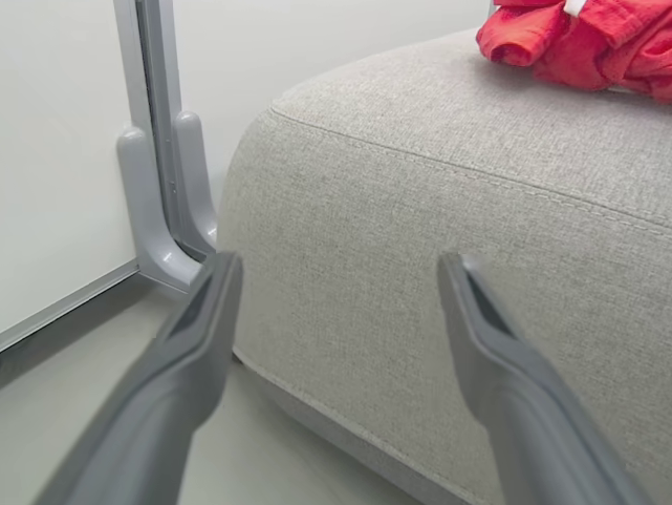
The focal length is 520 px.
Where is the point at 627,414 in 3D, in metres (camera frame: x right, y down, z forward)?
(0.147, 0.082, 0.255)

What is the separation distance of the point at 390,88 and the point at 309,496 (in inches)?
14.65

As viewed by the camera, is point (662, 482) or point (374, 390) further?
point (374, 390)

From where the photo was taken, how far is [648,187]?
0.249 m

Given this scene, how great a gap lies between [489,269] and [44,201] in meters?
0.457

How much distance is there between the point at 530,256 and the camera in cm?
26.4

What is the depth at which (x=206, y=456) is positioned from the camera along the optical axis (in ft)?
1.702

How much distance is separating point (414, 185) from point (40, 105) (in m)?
0.389

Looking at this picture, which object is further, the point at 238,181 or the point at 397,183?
the point at 238,181

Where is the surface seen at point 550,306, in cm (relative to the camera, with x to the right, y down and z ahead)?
(11.1, 2.7, 26.1)

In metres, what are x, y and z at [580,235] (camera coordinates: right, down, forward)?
(0.123, -0.008, 0.253)

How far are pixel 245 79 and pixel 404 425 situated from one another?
0.530 m

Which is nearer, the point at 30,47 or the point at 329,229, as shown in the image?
the point at 329,229

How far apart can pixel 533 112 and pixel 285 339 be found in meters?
0.241

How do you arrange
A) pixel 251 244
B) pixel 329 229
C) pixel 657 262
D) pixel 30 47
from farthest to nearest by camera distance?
pixel 30 47
pixel 251 244
pixel 329 229
pixel 657 262

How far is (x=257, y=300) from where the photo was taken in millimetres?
407

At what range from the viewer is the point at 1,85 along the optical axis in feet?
1.487

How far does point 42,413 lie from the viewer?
1.819ft

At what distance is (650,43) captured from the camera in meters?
0.280

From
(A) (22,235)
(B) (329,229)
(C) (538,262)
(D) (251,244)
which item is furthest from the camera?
(A) (22,235)

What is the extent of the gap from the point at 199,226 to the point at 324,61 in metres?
0.353

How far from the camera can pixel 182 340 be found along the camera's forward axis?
0.272 ft

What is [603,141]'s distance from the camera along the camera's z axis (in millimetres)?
276
